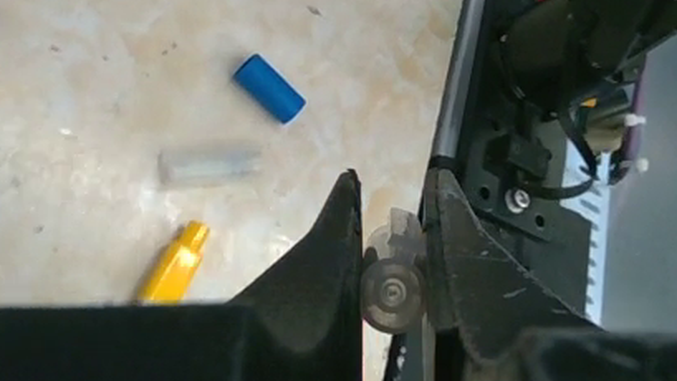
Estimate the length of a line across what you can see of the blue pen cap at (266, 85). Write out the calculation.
Actual span ≈ 3.2 cm
Endpoints: (244, 65), (297, 114)
Span in the image = sqrt((297 - 244)^2 + (114 - 65)^2) = 72 px
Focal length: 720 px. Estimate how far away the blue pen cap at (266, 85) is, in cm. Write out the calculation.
Distance from the camera = focal length * actual span / span in the image = 720 * 3.2 / 72 = 32.0 cm
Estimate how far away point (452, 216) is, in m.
0.12
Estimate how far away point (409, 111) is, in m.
0.37
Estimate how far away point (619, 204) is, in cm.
44.6
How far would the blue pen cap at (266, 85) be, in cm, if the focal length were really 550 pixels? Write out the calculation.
Distance from the camera = focal length * actual span / span in the image = 550 * 3.2 / 72 = 24.4 cm
